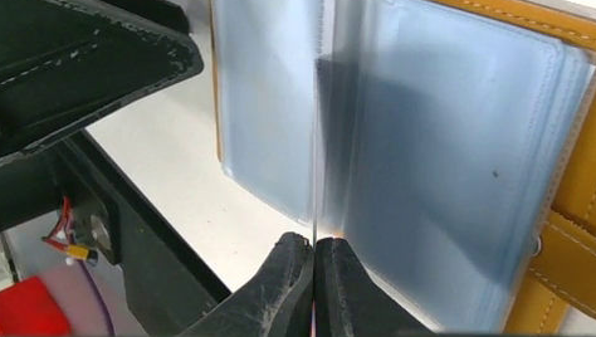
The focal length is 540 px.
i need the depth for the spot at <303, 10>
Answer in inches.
6.8 inches

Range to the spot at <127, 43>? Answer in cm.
19.6 centimeters

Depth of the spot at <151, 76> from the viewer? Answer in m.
0.204 meters

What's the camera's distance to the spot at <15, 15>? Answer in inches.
7.0 inches

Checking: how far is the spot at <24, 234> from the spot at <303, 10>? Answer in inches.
28.4 inches

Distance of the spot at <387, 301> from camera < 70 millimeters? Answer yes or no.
No

